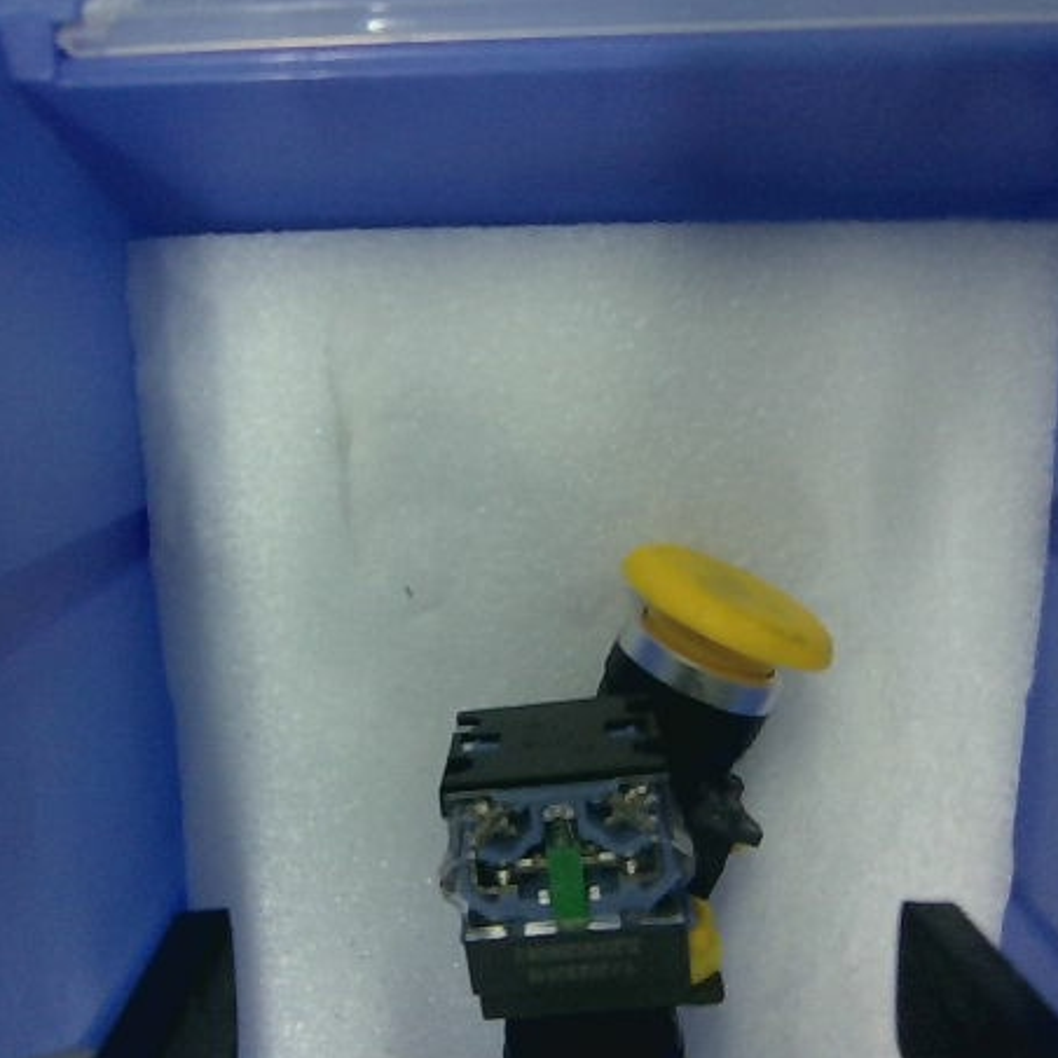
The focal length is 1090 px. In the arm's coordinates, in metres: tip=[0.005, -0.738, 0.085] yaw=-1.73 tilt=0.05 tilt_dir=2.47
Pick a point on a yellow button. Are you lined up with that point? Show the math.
Yellow button: at (717, 602)
Spot straight below the gripper: (556, 931)
Gap right in the image ≈ 0.027 m
Gap up in the image ≈ 0.045 m
Image right, in the arm's axes = (cos(yaw), sin(yaw)) = (cos(-1.73), sin(-1.73)) = (-0.159, -0.987)
Image up, in the arm's axes = (-sin(yaw), cos(yaw)) = (0.987, -0.159)
Move = gap right · image right + gap up · image up = 0.027 · (-0.159, -0.987) + 0.045 · (0.987, -0.159) = (0.040, -0.034) m
Goal = tip + move = (0.005, -0.738) + (0.040, -0.034) = (0.045, -0.772) m
Length of the move = √(0.040² + (-0.034)²) = 0.052 m
Lined up (within 0.02 m)? 0.052 ≥ 0.02, so no
